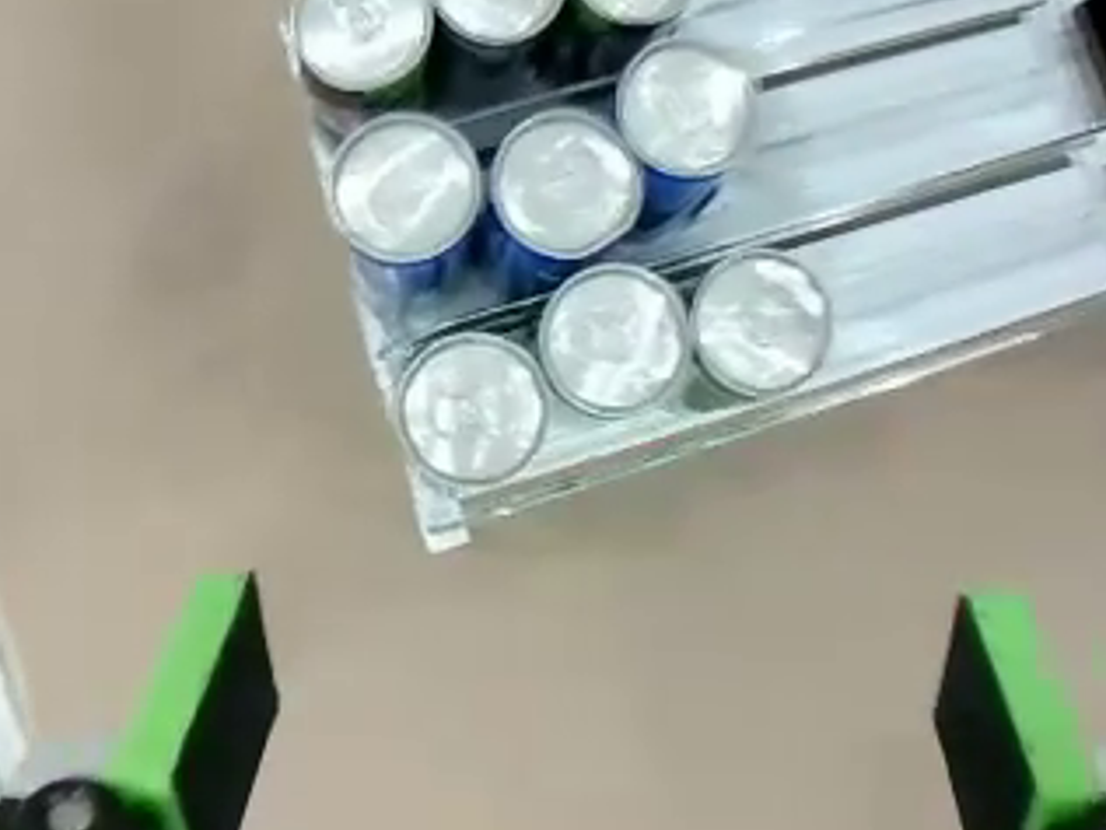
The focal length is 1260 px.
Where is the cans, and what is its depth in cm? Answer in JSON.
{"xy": [537, 190], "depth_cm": 42.7}
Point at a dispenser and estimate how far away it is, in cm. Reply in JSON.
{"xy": [953, 57], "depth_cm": 60.3}
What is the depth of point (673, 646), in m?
0.55
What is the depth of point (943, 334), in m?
0.58
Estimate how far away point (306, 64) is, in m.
0.44
